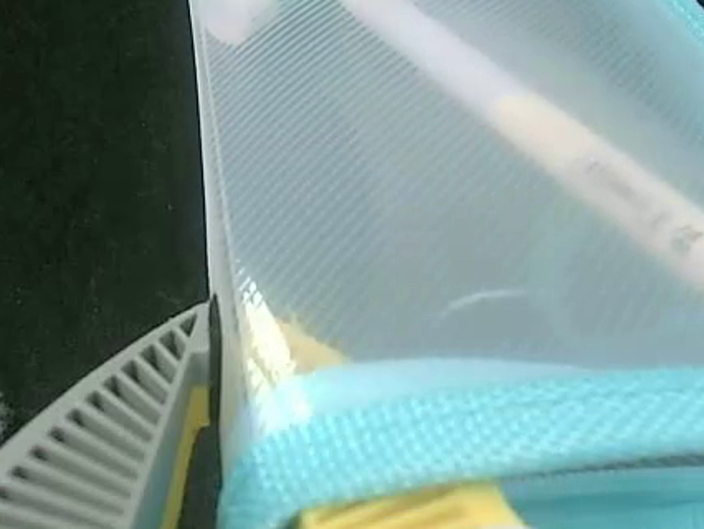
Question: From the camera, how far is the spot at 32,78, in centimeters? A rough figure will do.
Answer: 23 centimetres

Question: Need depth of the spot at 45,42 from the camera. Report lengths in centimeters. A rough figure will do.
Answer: 23 centimetres

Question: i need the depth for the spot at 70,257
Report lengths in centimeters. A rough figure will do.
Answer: 22 centimetres

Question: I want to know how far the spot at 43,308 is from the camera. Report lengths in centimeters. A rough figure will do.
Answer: 22 centimetres

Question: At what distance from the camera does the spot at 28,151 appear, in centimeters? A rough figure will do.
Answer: 22 centimetres

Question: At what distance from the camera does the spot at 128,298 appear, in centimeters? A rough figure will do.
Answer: 22 centimetres

